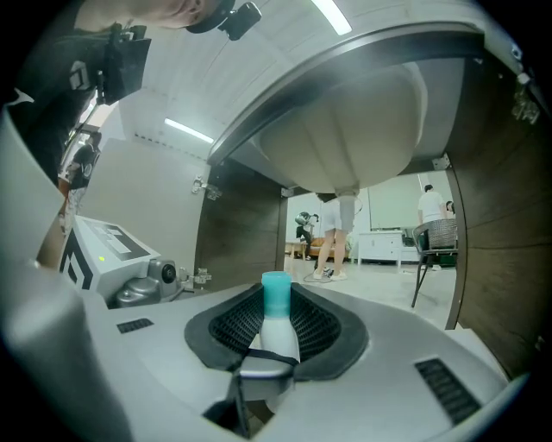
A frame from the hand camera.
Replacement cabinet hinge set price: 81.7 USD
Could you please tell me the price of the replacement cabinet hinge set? 81.7 USD
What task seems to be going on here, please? Moving a bottle at a cabinet
How far back from the lens is the spot at (385, 195), in m? Just the number. 2.989
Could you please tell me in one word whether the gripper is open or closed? Closed
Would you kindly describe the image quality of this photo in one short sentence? The photo is a bright but slightly soft fisheye view with dark corners.
